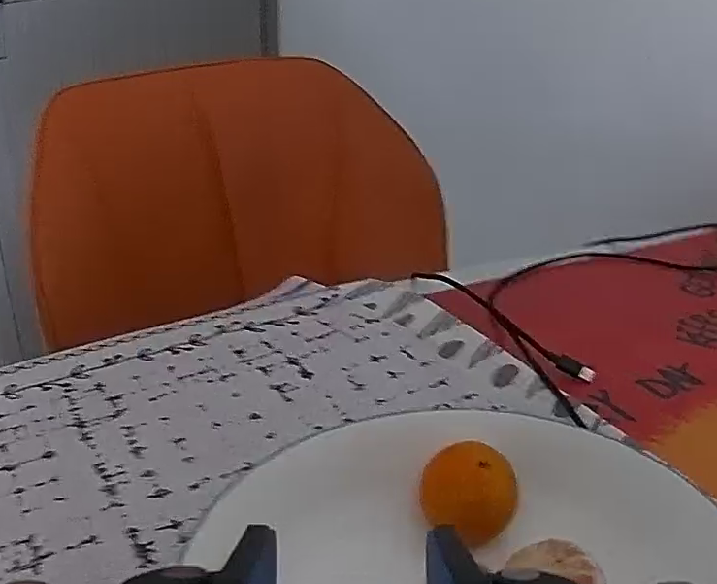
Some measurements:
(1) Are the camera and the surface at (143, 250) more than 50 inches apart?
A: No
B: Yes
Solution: A
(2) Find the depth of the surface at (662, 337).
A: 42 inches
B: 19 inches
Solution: B
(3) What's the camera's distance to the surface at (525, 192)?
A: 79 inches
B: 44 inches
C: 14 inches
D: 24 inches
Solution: B
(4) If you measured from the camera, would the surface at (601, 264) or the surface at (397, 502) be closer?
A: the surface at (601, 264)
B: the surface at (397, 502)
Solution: B
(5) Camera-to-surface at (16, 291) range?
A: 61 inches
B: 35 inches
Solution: A
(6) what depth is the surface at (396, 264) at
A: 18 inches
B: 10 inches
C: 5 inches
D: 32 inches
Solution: D
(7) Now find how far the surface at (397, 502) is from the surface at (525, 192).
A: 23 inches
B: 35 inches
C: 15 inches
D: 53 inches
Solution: B
